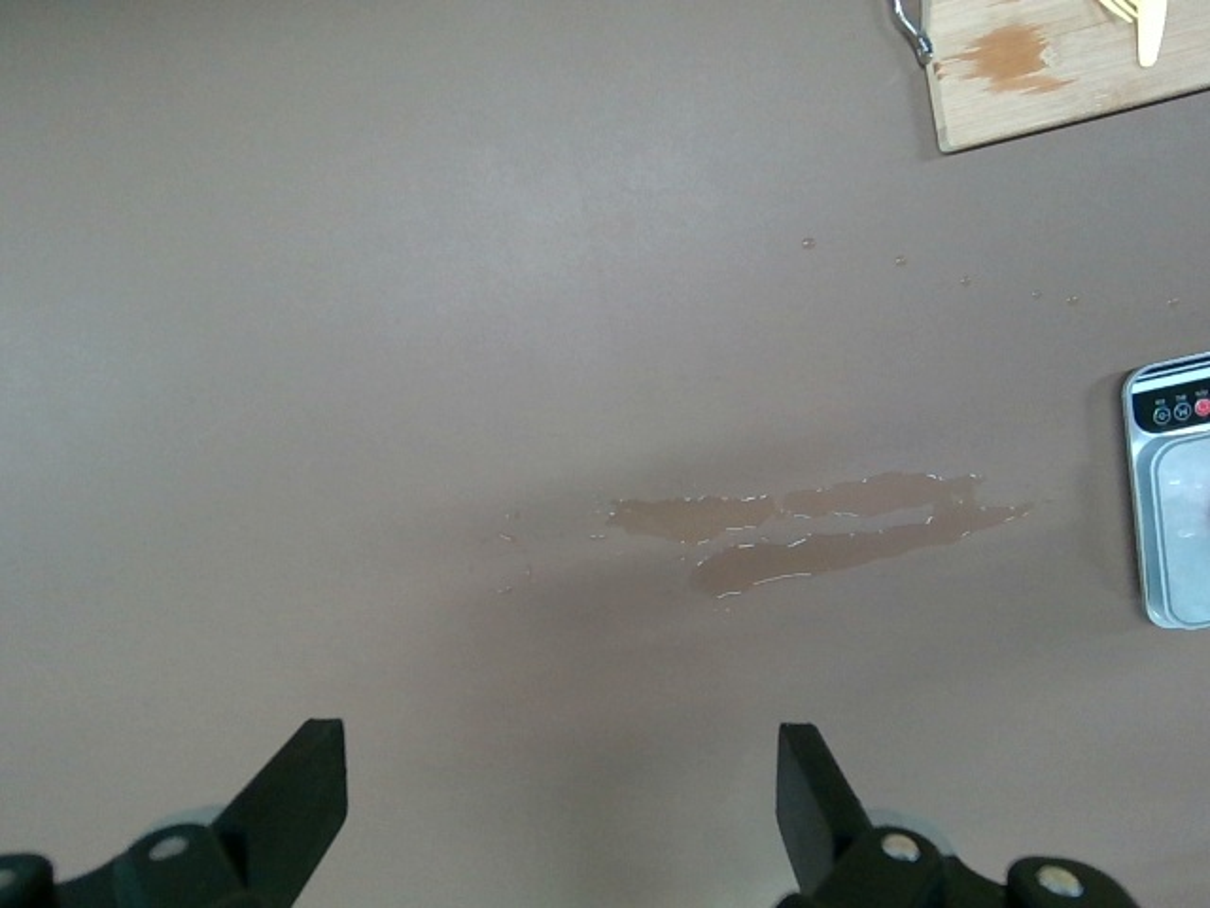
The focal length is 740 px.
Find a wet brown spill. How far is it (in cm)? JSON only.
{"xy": [1006, 57], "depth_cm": 49.4}
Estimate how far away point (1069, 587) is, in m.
0.567
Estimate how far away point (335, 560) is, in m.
0.567
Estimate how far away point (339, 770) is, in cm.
15.1
